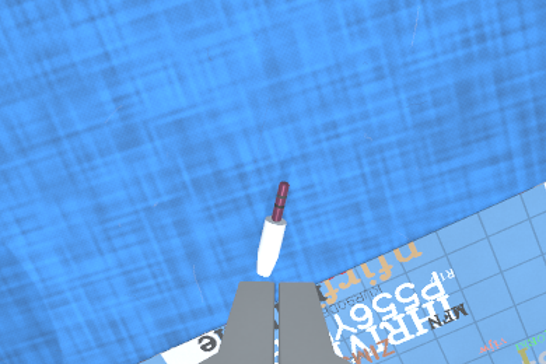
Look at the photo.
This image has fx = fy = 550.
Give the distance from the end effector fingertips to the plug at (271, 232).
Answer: Close to 8.0 cm.
